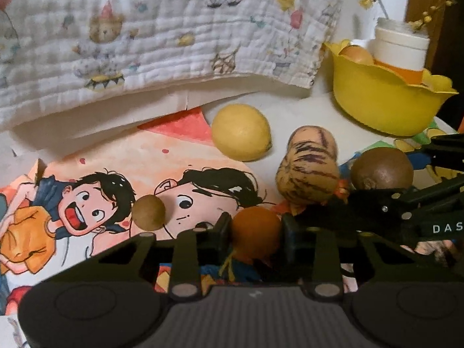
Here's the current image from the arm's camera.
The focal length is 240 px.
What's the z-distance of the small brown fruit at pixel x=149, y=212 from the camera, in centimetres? 16.3cm
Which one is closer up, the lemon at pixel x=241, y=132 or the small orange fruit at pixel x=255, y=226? The small orange fruit
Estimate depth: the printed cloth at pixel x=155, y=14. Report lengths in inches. 6.7in
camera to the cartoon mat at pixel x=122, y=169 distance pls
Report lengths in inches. 8.6in
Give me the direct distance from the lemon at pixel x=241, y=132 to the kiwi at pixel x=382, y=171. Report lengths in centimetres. 12.9cm
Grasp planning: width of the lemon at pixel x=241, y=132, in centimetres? 5.7cm
